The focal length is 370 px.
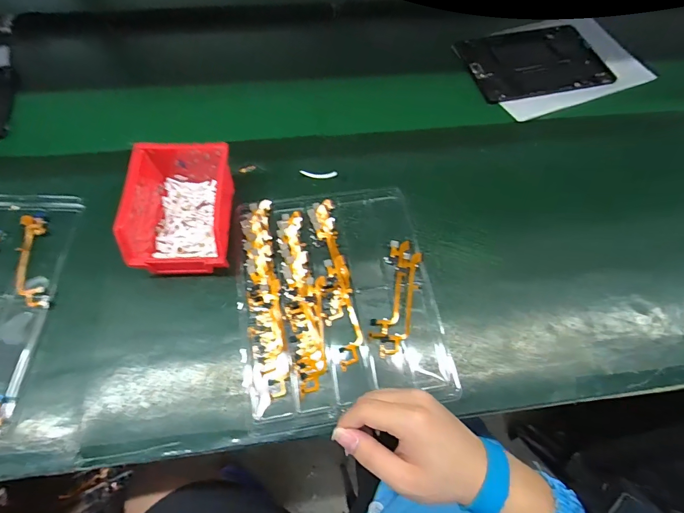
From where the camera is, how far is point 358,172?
0.520 metres

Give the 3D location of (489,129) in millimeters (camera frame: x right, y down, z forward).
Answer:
(238, -206, 596)

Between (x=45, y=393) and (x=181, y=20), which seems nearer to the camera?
(x=45, y=393)

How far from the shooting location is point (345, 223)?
47.6 cm

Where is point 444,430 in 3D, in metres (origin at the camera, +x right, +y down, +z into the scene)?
(0.077, 0.131, 0.277)

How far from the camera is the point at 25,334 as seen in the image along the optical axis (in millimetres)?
399

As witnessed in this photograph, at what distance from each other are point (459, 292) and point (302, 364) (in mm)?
203

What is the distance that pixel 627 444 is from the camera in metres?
0.828

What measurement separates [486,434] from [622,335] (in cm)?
24.3

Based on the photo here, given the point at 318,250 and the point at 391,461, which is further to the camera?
the point at 318,250

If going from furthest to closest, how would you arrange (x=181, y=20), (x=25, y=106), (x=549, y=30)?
(x=549, y=30) → (x=181, y=20) → (x=25, y=106)

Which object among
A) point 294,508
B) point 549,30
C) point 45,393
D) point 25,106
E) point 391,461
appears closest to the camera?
point 391,461

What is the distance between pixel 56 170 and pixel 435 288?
0.549 metres

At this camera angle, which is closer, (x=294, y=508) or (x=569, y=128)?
(x=569, y=128)

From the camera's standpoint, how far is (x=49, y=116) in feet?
1.828

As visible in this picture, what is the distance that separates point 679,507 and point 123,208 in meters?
1.143

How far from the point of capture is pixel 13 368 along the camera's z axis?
1.260ft

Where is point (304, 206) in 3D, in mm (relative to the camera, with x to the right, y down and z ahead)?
(-49, -65, 481)

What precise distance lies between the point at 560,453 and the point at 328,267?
0.900m

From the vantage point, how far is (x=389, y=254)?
1.489 ft

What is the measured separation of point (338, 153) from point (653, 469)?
0.947 m

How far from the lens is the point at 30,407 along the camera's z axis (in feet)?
1.218

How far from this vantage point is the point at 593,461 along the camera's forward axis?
870 mm
